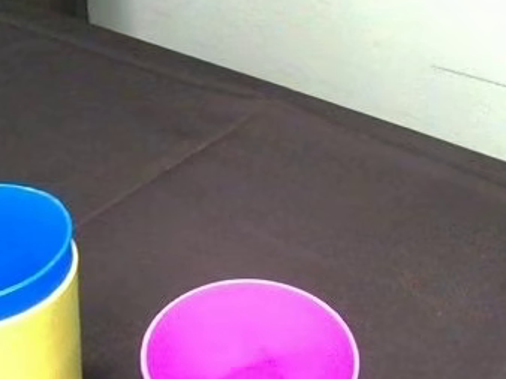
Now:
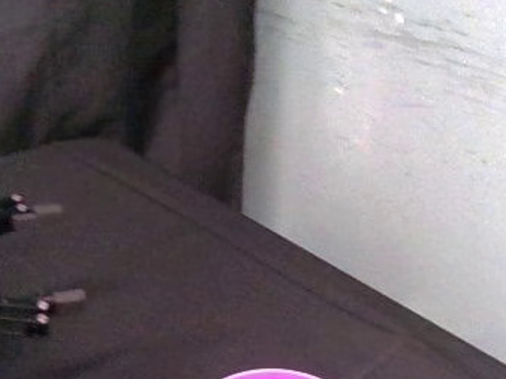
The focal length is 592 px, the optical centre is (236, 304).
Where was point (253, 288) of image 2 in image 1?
[100, 78]
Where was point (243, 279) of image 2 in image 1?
[88, 71]
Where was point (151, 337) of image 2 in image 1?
out of view
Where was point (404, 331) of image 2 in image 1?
[264, 98]
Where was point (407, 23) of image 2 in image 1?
out of view
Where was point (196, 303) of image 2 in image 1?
[36, 94]
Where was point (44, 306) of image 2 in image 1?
out of view
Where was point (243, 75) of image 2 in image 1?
out of view
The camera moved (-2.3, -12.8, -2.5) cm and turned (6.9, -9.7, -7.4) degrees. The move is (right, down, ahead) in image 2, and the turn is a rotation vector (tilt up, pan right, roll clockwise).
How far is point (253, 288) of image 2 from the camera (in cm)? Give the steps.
Same point in image 1: (100, 78)
Lens distortion: small
Corrected for the turn = (100, 78) rotated by (-6.9, 9.7, 7.4) degrees = (229, 152)
Shift in y = 152 - 288 = -136 px
Pixels from centre = 152 - 304 = -152 px
Depth = (focal length * move down - pixels from centre * move ahead) / shift = (592 * (-12.8) - (-152) * (-2.5)) / (-136) = (-7577.6 - 380) / (-136) = -7957.6 / (-136) = 58.5 cm
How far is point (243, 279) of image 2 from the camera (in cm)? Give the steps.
Same point in image 1: (88, 71)
Lens distortion: small
Corrected for the turn = (88, 71) rotated by (-6.9, 9.7, 7.4) degrees = (219, 145)
Shift in y = 145 - 279 = -134 px
Pixels from centre = 145 - 304 = -159 px
Depth = (focal length * move down - pixels from centre * move ahead) / shift = (592 * (-12.8) - (-159) * (-2.5)) / (-134) = (-7577.6 - 397.5) / (-134) = -7975.1 / (-134) = 59.5 cm
